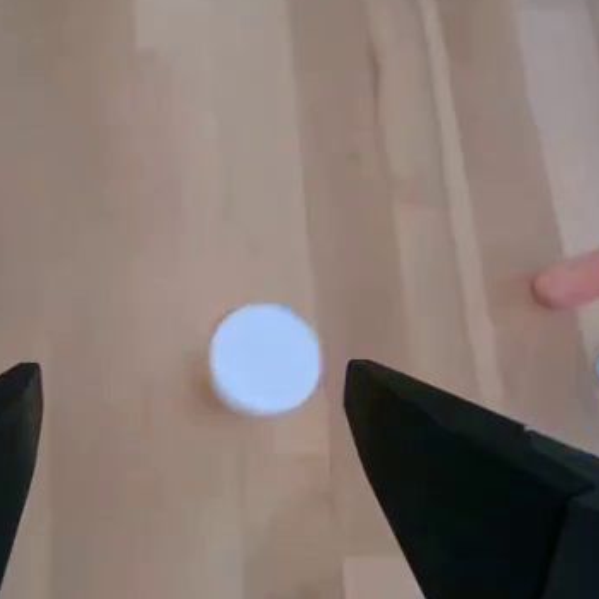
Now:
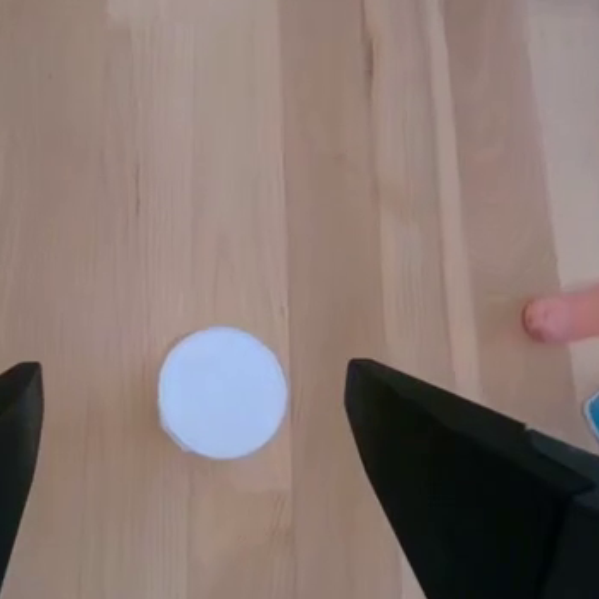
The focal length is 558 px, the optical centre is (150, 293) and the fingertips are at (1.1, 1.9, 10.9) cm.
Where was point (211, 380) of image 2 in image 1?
[256, 348]
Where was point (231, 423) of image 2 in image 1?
[273, 389]
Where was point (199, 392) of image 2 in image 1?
[247, 359]
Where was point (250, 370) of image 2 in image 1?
[287, 339]
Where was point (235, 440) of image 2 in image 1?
[277, 407]
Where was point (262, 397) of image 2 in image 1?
[299, 364]
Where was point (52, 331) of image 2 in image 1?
[108, 318]
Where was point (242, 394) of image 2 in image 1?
[284, 359]
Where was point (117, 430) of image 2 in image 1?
[173, 403]
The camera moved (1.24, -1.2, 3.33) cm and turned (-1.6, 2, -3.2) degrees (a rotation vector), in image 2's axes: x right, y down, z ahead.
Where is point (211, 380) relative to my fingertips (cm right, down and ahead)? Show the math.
Same point in image 1: (256, 348)
Lens distortion: small
Without the rotation = (256, 348) rotated by (1.6, -2, 3.2) degrees = (233, 337)
Shift in y = 337 - 380 = -43 px
Pixels from centre = 337 - 293 = 44 px
Depth = (focal length * move down - pixels from centre * move ahead) / shift = (558 * (-1.2) - 44 * 3.33) / (-43) = (-669.6 - 146.52) / (-43) = -816.12 / (-43) = 19.0 cm
Right of the camera = (x - centre x) * depth / focal length = (211 - 150) * 19.0 / 558 = 2.1 cm
Down from the camera = (y - centre y) * depth / focal length = (380 - 293) * 19.0 / 558 = 3.0 cm
From the fingertips = (right, down, depth) - fingertips = (2.1, 3.0, 19.0) - (1.1, 1.9, 10.9) = (1.0, 1.1, 8.1) cm
Between the fingers? no
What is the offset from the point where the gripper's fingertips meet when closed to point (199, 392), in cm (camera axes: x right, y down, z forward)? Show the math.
Same point in image 1: (247, 359)
Lens distortion: small
Without the rotation = (247, 359) rotated by (1.6, -2, 3.2) degrees = (223, 348)
Shift in y = 348 - 392 = -44 px
Pixels from centre = 348 - 293 = 55 px
Depth = (focal length * move down - pixels from centre * move ahead) / shift = (558 * (-1.2) - 55 * 3.33) / (-44) = (-669.6 - 183.15) / (-44) = -852.75 / (-44) = 19.4 cm
Right of the camera = (x - centre x) * depth / focal length = (199 - 150) * 19.4 / 558 = 1.7 cm
Down from the camera = (y - centre y) * depth / focal length = (392 - 293) * 19.4 / 558 = 3.4 cm
From the fingertips = (right, down, depth) - fingertips = (1.7, 3.4, 19.4) - (1.1, 1.9, 10.9) = (0.6, 1.5, 8.5) cm
Between the fingers? no
